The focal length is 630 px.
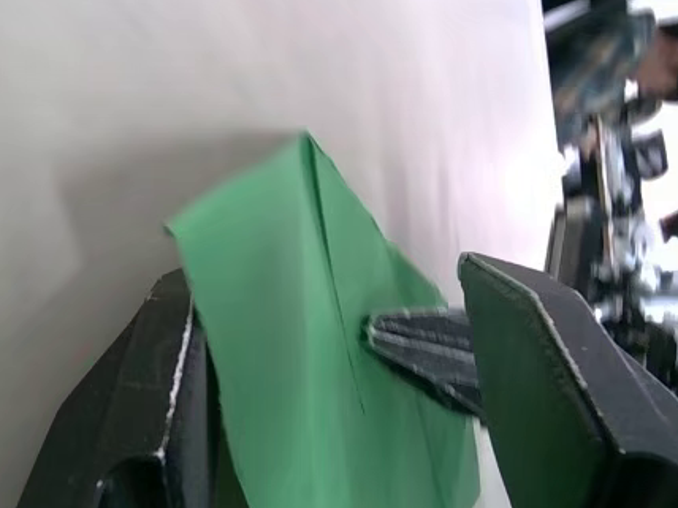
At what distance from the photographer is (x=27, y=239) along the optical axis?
82 mm

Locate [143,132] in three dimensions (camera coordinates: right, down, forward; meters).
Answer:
(-0.033, -0.021, 0.104)

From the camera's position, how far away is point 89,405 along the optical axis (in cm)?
6.2

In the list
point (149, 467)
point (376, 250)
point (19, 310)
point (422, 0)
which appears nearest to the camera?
point (149, 467)

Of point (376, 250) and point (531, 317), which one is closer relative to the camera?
point (531, 317)

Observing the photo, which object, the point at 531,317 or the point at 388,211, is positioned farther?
the point at 388,211

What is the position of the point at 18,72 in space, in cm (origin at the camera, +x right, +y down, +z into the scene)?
(-4.5, -2.6, 8.4)

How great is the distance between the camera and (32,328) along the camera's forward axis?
0.265 ft

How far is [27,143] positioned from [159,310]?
1.29 inches

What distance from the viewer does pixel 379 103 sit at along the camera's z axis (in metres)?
0.208

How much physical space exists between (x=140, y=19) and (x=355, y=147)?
88mm

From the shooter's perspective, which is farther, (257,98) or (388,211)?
(388,211)

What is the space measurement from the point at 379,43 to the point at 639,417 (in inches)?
6.91

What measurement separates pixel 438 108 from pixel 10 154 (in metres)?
0.214

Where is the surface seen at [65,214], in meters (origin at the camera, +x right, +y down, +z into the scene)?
(-0.040, -0.006, 0.088)

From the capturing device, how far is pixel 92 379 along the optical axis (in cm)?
6.5

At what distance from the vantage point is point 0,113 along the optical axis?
8.1 centimetres

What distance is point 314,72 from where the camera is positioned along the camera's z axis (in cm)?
16.5

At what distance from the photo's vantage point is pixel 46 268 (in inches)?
3.31

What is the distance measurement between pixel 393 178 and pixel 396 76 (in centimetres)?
4.1

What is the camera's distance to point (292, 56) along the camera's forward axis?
15.5 centimetres

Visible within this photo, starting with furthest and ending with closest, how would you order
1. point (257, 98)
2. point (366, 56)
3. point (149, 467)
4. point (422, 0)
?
point (422, 0) → point (366, 56) → point (257, 98) → point (149, 467)

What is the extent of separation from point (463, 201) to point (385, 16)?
0.330 ft
